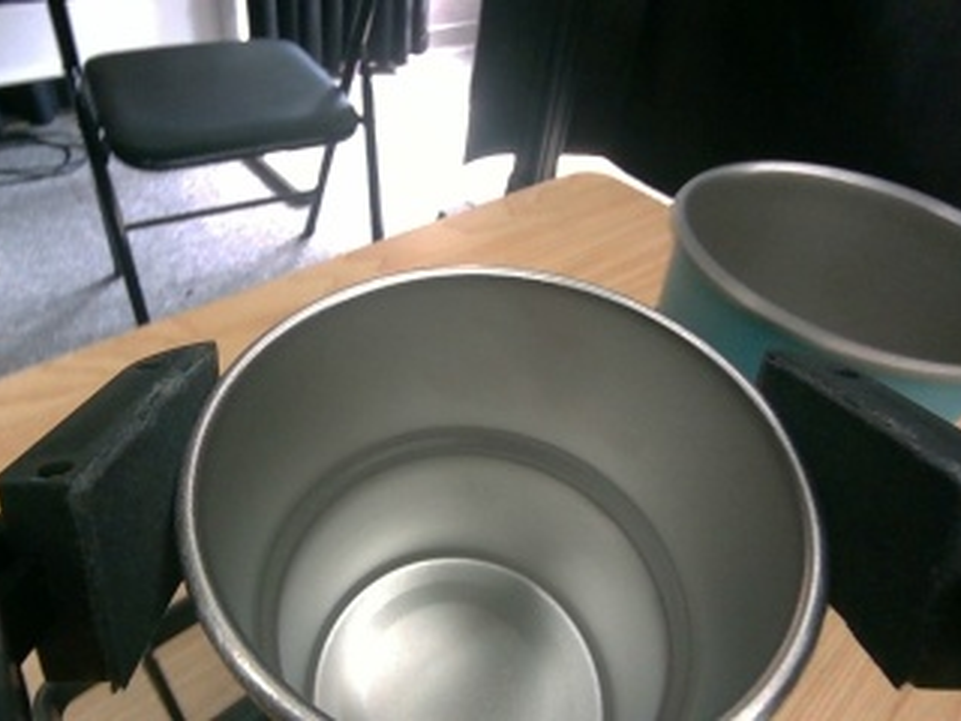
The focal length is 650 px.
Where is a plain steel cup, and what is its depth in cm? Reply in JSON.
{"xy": [497, 518], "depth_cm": 11.8}
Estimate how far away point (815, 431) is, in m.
0.084
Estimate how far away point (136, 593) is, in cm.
7.2
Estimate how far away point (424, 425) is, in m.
0.110
